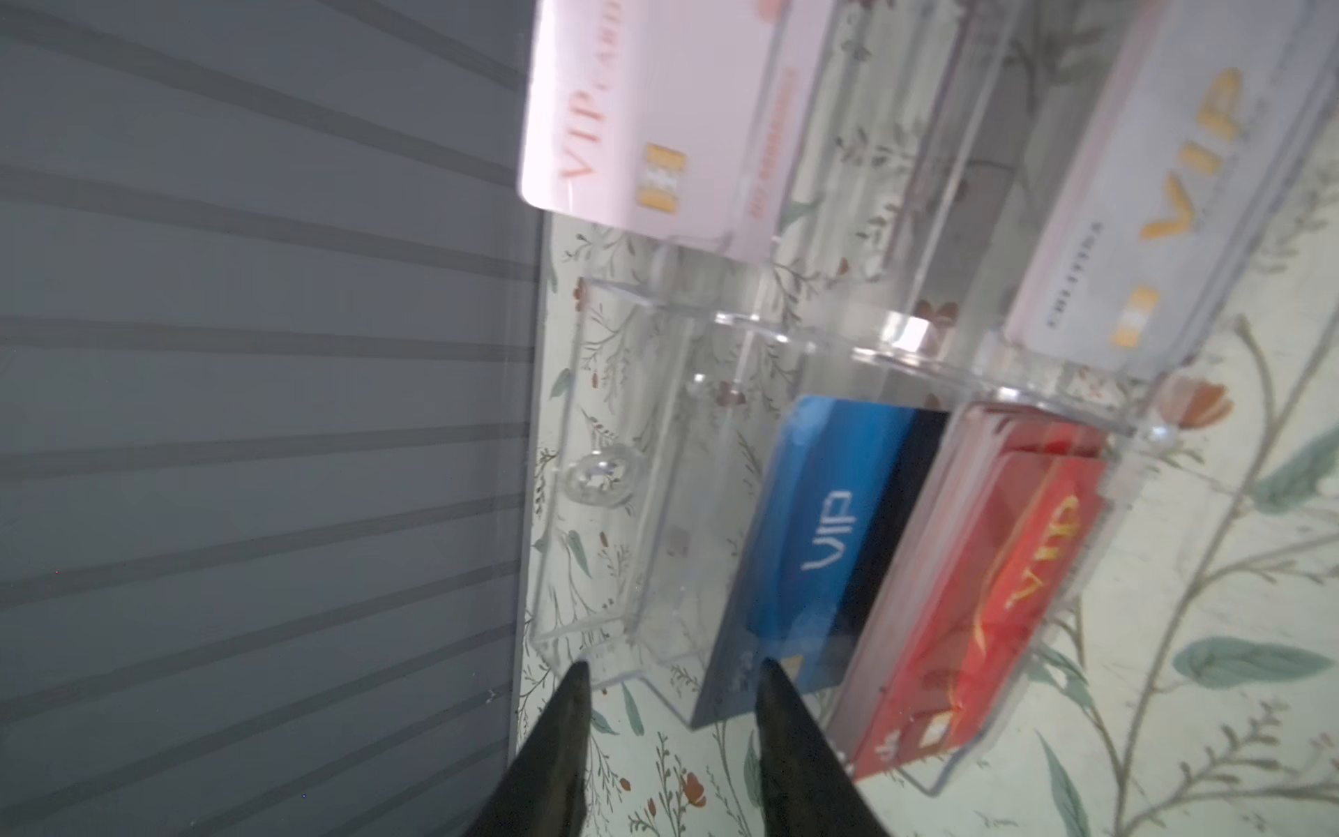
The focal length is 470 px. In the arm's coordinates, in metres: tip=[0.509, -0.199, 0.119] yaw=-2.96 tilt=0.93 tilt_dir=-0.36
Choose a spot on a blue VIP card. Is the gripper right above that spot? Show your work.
Blue VIP card: pixel (804, 536)
Spot straight below the gripper: (762, 637)
Offset right in the image ≈ 0.010 m
Offset up in the image ≈ 0.025 m
Image right, in the arm's axes = (cos(yaw), sin(yaw)) = (cos(-2.96), sin(-2.96)) = (-0.984, -0.181)
Image up, in the arm's axes = (-sin(yaw), cos(yaw)) = (0.181, -0.984)
Move = offset right × image right + offset up × image up = 0.010 × (-0.984, -0.181) + 0.025 × (0.181, -0.984) = (-0.005, -0.026) m
Goal = tip + move = (0.509, -0.199) + (-0.005, -0.026) = (0.504, -0.225) m
Length of the move = √((-0.005)² + (-0.026)²) = 0.026 m
Lined up (within 0.02 m)? 0.026 ≥ 0.02, so no
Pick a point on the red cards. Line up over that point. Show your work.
Red cards: pixel (1015, 579)
Spot straight below the gripper: (762, 637)
Offset right in the image ≈ 0.043 m
Offset up in the image ≈ 0.017 m
Image right, in the arm's axes = (cos(yaw), sin(yaw)) = (cos(-2.96), sin(-2.96)) = (-0.984, -0.181)
Image up, in the arm's axes = (-sin(yaw), cos(yaw)) = (0.181, -0.984)
Move = offset right × image right + offset up × image up = 0.043 × (-0.984, -0.181) + 0.017 × (0.181, -0.984) = (-0.039, -0.025) m
Goal = tip + move = (0.509, -0.199) + (-0.039, -0.025) = (0.470, -0.224) m
Length of the move = √((-0.039)² + (-0.025)²) = 0.046 m
Lined up before the move (within 0.02 m)? 0.046 ≥ 0.02, so no
